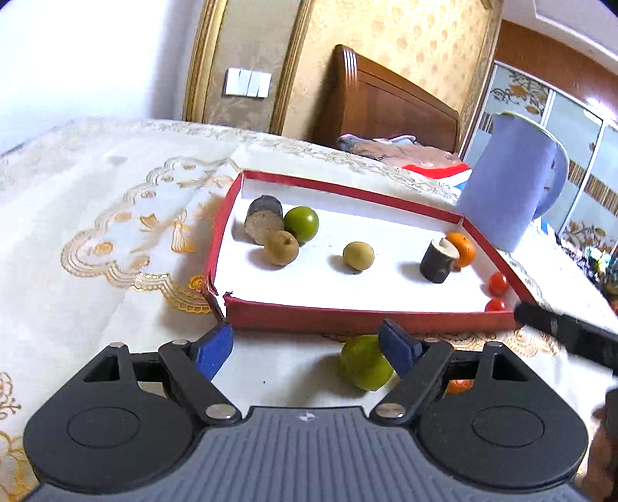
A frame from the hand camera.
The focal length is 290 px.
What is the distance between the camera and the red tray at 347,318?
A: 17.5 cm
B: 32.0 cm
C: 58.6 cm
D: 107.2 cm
A
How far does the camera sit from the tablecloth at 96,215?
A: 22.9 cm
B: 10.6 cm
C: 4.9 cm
A
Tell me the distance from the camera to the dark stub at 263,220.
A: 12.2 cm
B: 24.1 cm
B
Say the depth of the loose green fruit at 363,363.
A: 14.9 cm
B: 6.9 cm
A
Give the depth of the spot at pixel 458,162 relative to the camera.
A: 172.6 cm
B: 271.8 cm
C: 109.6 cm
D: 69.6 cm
A
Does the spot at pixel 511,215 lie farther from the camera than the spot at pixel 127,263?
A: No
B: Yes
B
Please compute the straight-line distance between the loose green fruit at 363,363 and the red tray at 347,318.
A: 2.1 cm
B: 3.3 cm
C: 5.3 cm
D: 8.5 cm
B
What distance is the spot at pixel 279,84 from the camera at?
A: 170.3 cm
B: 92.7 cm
B
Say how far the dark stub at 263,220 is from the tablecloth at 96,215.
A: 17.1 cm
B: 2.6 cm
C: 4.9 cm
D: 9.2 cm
A
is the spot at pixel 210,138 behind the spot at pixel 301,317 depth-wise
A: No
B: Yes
B
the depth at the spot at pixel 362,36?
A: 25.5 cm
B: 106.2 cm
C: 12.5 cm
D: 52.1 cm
B
